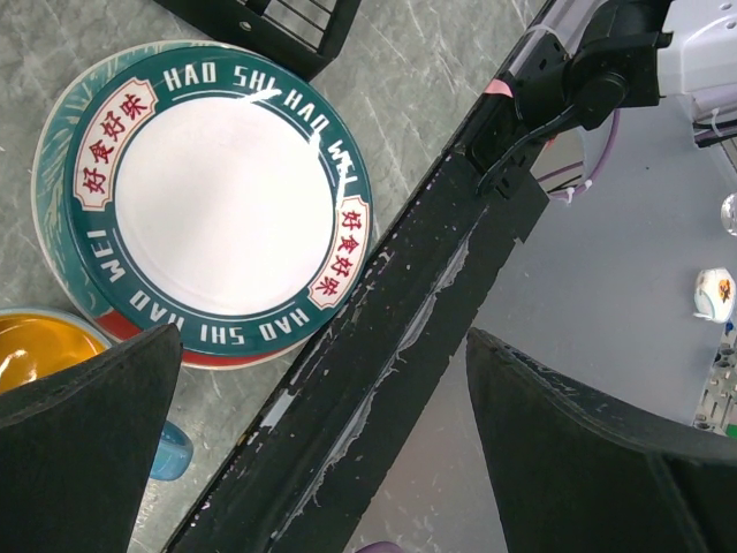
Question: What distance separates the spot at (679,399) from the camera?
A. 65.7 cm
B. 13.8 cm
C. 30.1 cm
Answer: A

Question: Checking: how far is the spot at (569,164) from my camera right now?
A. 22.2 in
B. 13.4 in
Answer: A

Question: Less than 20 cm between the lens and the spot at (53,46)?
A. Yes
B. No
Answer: B

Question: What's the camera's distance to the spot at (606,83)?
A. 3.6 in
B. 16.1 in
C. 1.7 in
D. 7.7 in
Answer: B

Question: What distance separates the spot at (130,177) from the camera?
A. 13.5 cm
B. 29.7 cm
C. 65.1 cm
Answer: B

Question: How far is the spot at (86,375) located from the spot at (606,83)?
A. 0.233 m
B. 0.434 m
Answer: B

